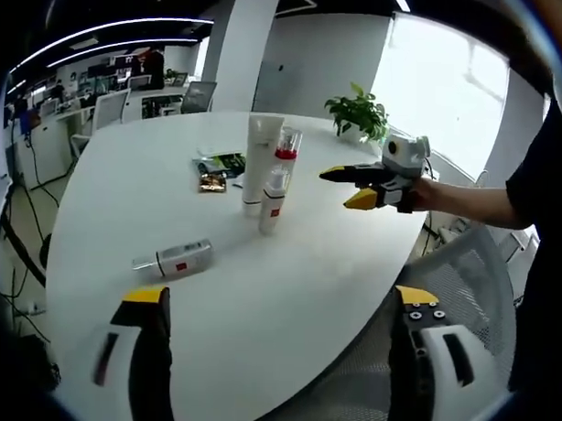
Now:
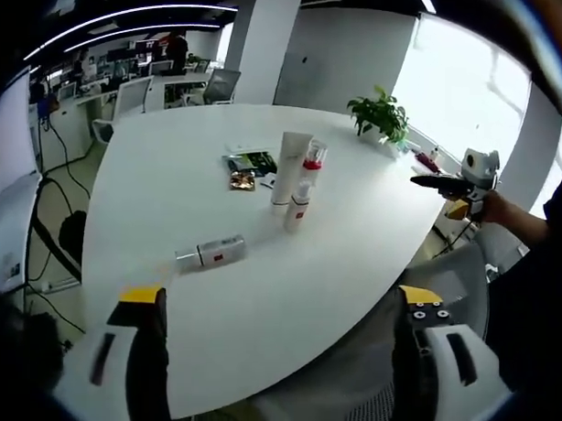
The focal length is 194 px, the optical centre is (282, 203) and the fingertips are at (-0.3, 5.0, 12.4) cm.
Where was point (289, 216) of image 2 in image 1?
[264, 215]
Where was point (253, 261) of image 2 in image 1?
[223, 269]
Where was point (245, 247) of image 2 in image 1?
[213, 253]
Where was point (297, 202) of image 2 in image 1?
[270, 196]
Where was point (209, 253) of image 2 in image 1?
[170, 261]
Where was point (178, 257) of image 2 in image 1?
[135, 268]
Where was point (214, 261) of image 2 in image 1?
[177, 270]
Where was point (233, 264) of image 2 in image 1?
[200, 274]
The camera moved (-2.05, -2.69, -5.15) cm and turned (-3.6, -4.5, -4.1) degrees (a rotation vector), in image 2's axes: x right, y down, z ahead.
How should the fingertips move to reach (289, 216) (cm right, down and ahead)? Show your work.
In image 1: (264, 215)
Lens distortion: small
With the camera's turn undone = (264, 215) rotated by (3.6, 4.5, 4.1) degrees = (279, 202)
Disparity in y = 202 - 216 = -14 px
Pixels from centre = 202 - 203 = -1 px
Depth = (focal length · move down - pixels from centre · move ahead) / disparity = (194 · (-2.69) - (-1) · (-5.15)) / (-14) = (-521.86 - 5.15) / (-14) = -527.01 / (-14) = 37.6 cm
Right of the camera = (x - centre x) · depth / focal length = (289 - 282) · 37.6 / 194 = 1.4 cm
Down from the camera = (y - centre y) · depth / focal length = (216 - 203) · 37.6 / 194 = 2.5 cm
From the fingertips = (right, down, depth) - fingertips = (1.4, 2.5, 37.6) - (-0.3, 5.0, 12.4) = (1.7, -2.5, 25.2) cm
If I closed now, would that point be between the fingertips? no
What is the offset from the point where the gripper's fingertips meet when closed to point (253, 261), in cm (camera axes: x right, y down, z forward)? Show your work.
In image 1: (223, 269)
Lens distortion: too large to triangulate
Depth ≈ 32.5 cm
Right of the camera ≈ -5.2 cm
Down from the camera ≈ 10.1 cm
From the fingertips = (right, down, depth) - fingertips = (-5.2, 10.1, 32.5) - (-0.3, 5.0, 12.4) = (-4.9, 5.1, 20.1) cm
If I closed now, would that point be between the fingertips? no
